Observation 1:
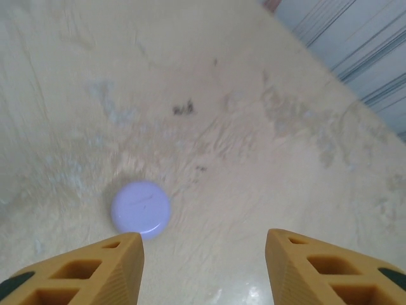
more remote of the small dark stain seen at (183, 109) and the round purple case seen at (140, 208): The small dark stain
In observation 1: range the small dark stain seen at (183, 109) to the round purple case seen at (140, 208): 5.2 inches
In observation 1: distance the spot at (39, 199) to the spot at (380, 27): 23.2 inches
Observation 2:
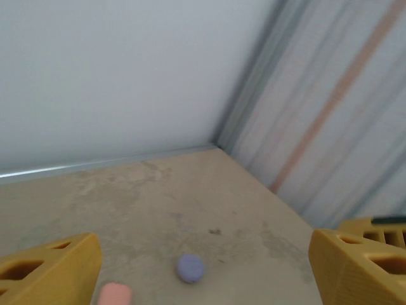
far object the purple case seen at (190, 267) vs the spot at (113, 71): The spot at (113, 71)
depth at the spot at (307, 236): 26.6 inches
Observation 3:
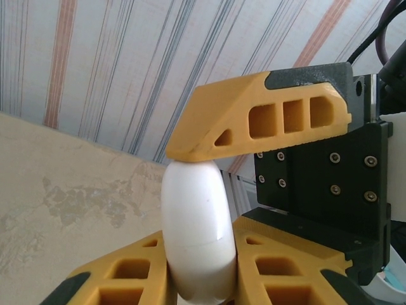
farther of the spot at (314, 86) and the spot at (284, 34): The spot at (284, 34)
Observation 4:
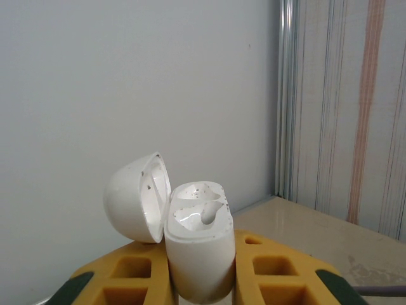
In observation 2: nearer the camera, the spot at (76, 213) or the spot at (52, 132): The spot at (76, 213)
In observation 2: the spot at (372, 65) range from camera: 25.6 inches
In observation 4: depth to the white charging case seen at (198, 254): 2.5 inches
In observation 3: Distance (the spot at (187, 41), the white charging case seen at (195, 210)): 22.0 inches
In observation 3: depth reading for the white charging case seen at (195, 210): 2.6 inches
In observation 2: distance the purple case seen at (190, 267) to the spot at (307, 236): 15.7 inches
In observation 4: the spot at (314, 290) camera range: 2.2 inches
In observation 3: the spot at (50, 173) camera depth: 19.0 inches
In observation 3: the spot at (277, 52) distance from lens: 22.9 inches
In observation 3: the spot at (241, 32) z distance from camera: 21.8 inches
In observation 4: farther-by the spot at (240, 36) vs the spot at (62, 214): 8.7 inches
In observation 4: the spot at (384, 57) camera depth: 25.1 inches
